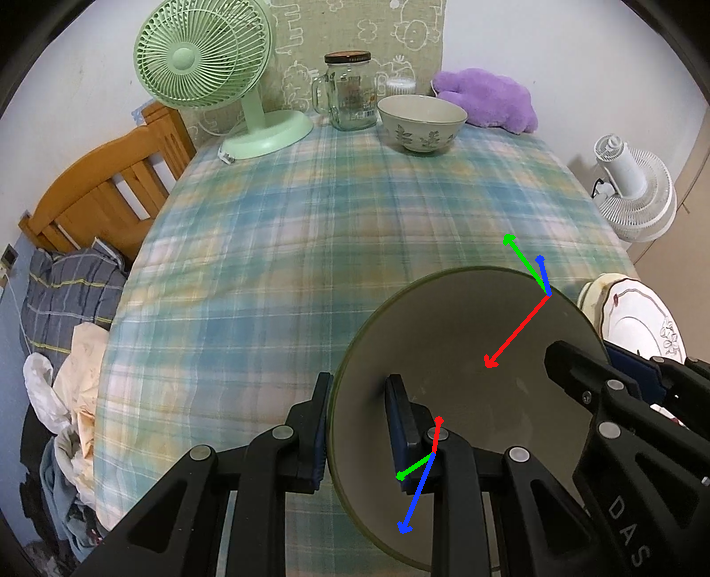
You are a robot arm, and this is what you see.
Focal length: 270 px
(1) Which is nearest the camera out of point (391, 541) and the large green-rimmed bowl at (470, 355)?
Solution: point (391, 541)
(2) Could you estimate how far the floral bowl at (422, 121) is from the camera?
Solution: around 0.26 meters
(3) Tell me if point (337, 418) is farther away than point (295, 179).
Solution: no
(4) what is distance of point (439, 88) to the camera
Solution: around 0.37 meters
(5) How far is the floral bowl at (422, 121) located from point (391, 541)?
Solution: around 0.36 meters
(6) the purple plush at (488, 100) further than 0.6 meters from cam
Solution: no
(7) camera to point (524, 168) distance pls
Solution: around 0.33 meters
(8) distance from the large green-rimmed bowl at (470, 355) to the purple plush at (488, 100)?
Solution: around 0.49 meters
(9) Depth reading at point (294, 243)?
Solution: around 0.26 meters
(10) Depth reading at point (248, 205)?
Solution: around 0.30 meters
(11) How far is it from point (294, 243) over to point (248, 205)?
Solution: around 0.10 meters
